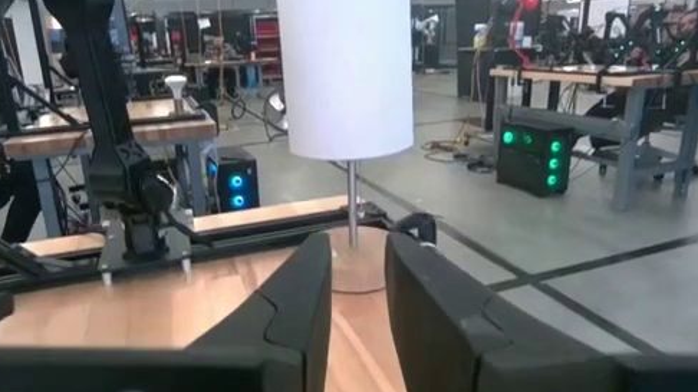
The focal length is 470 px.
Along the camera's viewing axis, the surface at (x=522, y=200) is 132 inches out.
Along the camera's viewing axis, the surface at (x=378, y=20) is 20 inches out.
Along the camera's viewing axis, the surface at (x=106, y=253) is 26 inches out.
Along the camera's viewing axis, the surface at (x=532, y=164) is 134 inches out.
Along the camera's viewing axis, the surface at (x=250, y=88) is 193 inches out.
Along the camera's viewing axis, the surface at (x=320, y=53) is 20 inches out.
